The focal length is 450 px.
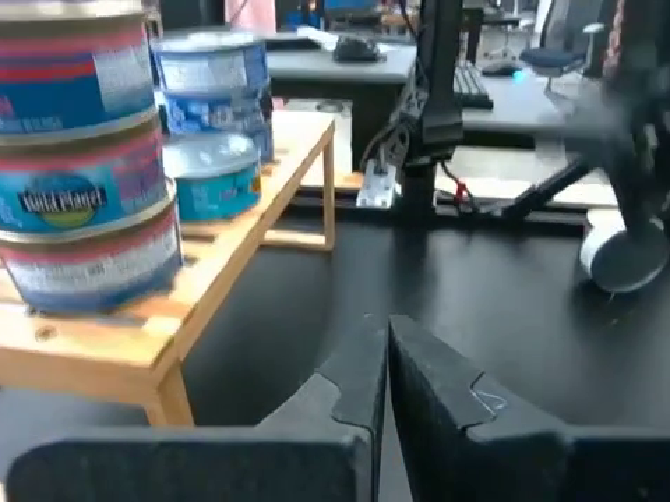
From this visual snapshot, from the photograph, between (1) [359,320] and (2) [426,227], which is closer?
(1) [359,320]

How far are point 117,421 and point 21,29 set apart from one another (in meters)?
0.31

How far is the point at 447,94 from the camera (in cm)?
54.6

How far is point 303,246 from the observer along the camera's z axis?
1.936 ft

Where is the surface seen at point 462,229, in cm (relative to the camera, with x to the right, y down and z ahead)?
(17.8, -3.0, 62.4)

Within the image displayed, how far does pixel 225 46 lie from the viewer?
322mm

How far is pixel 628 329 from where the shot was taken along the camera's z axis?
445 millimetres

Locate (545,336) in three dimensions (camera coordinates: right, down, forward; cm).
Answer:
(20.8, 8.5, 43.9)

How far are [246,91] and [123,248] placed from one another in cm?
18.3

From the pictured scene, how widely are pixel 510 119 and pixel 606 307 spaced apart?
20.58 inches

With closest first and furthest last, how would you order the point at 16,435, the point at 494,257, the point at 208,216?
the point at 208,216 → the point at 16,435 → the point at 494,257

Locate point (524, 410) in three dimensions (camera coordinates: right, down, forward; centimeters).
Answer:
(2.6, 2.2, 6.1)

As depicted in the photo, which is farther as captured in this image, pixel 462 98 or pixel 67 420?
pixel 462 98

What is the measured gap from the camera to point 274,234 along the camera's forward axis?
0.61 metres

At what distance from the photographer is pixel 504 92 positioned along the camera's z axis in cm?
106.5

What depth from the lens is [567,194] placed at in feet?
2.23

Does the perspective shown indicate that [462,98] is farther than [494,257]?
Yes

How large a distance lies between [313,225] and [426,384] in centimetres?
57.3

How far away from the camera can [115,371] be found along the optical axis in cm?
19.2

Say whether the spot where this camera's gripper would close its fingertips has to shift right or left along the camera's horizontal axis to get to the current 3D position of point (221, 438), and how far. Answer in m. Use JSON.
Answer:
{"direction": "left", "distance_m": 0.022}

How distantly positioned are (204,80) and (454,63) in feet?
1.05

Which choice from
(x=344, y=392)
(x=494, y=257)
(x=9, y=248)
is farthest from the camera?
(x=494, y=257)

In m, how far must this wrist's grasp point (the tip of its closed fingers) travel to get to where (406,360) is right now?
0.03

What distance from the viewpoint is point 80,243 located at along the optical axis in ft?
0.63

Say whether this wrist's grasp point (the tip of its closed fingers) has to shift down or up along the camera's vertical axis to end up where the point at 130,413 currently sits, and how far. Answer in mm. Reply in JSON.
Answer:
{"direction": "down", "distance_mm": 113}

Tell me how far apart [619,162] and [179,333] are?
31.4 cm

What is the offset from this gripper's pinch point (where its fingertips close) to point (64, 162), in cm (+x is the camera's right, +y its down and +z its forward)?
(-11.7, -5.4, 6.7)
